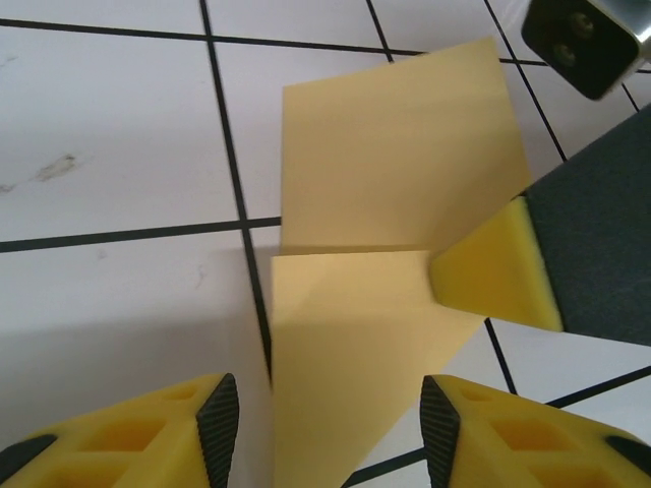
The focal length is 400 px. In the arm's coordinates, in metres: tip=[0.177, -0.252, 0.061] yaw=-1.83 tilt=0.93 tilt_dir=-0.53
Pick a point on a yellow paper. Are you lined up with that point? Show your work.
Yellow paper: at (376, 361)
Spot straight below the gripper: (277, 403)
Gap right in the picture ≈ 0.034 m
Gap up in the picture ≈ 0.014 m
Picture right, in the arm's axes = (cos(yaw), sin(yaw)) = (cos(-1.83), sin(-1.83)) = (-0.256, -0.967)
Picture up, in the arm's axes = (-sin(yaw), cos(yaw)) = (0.967, -0.256)
Move = gap right × picture right + gap up × picture up = 0.034 × (-0.256, -0.967) + 0.014 × (0.967, -0.256) = (0.005, -0.036) m
New position = tip + move = (0.177, -0.252) + (0.005, -0.036) = (0.182, -0.288) m
Distance to move = √(0.005² + (-0.036)²) = 0.036 m
Lined up (within 0.02 m)? 0.036 ≥ 0.02, so no
